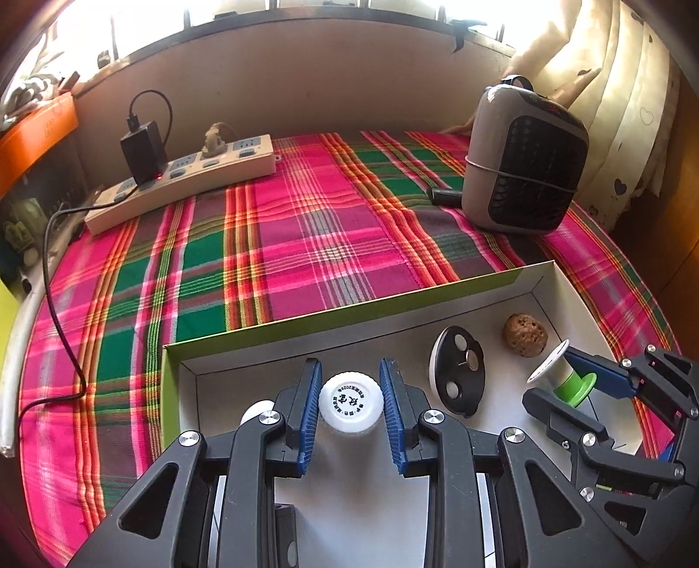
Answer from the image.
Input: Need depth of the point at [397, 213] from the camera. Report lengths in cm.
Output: Approximately 22.1 cm.
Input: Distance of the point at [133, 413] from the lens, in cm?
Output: Around 11.2 cm.
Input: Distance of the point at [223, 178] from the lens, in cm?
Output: Maybe 24.6 cm.
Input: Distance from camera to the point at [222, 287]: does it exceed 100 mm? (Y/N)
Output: Y
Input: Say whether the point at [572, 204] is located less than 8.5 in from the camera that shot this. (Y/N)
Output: N
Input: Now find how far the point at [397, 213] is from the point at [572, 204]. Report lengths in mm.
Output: ~324 mm
